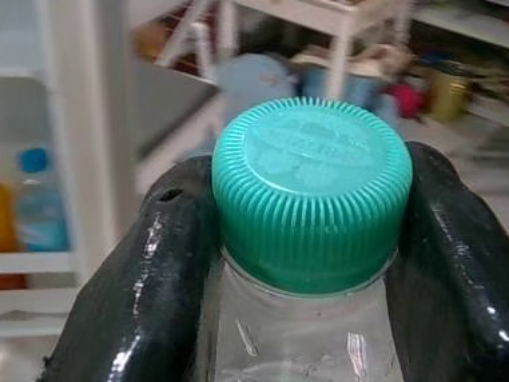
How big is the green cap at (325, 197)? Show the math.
Actual span ≈ 2.8 cm
Endpoints: (215, 197), (406, 197)
Span in pixels = 406 − 215 = 191 px
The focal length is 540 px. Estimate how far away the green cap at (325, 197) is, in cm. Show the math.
Distance = focal length × actual span ÷ span in pixels = 540 × 2.8 ÷ 191 = 7.9 cm
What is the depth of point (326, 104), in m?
0.10
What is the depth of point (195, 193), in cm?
8.1
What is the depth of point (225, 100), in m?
1.02
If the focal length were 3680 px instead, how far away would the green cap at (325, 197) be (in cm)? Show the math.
Distance = focal length × actual span ÷ span in pixels = 3680 × 2.8 ÷ 191 = 53.9 cm
